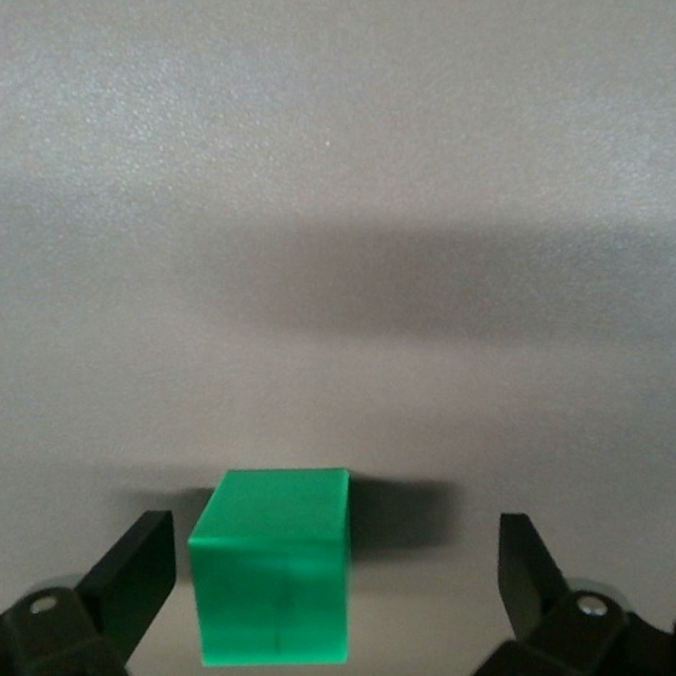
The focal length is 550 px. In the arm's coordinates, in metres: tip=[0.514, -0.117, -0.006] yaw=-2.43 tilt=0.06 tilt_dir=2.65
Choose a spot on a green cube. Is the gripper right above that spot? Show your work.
Green cube: pixel (271, 534)
Spot straight below the gripper: (337, 548)
Error right in the picture ≈ -0.013 m
Error up in the picture ≈ 0.023 m
Picture right, in the arm's axes = (cos(yaw), sin(yaw)) = (cos(-2.43), sin(-2.43)) = (-0.757, -0.653)
Picture up, in the arm's axes = (-sin(yaw), cos(yaw)) = (0.653, -0.757)
Move = error right × picture right + error up × picture up = -0.013 × (-0.757, -0.653) + 0.023 × (0.653, -0.757) = (0.025, -0.009) m
Goal = tip + move = (0.514, -0.117) + (0.025, -0.009) = (0.539, -0.126) m
Length of the move = √(0.025² + (-0.009)²) = 0.027 m
Lined up (within 0.02 m)? 0.027 ≥ 0.02, so no
